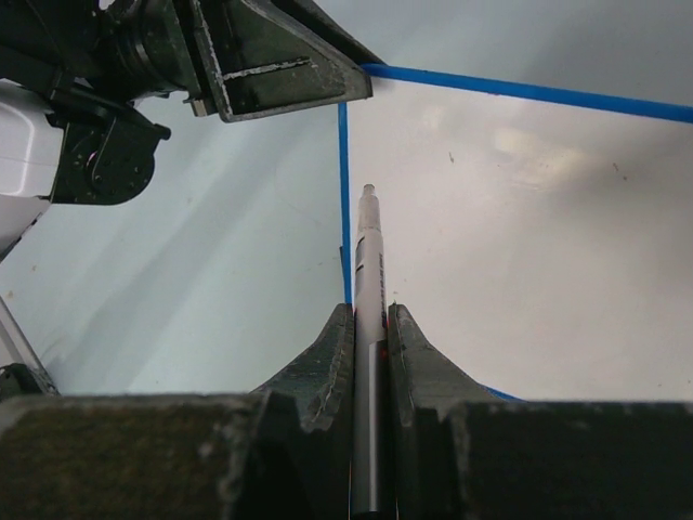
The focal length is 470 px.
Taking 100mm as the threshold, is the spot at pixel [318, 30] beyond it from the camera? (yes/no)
yes
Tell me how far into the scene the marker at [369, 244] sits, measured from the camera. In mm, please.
approximately 162mm
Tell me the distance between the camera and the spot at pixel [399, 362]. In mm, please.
approximately 97mm
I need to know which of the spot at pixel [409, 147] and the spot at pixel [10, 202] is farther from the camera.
the spot at pixel [10, 202]
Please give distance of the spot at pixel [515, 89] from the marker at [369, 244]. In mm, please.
approximately 121mm
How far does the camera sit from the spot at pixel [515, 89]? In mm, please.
approximately 220mm
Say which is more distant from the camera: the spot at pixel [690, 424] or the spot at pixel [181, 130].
the spot at pixel [181, 130]
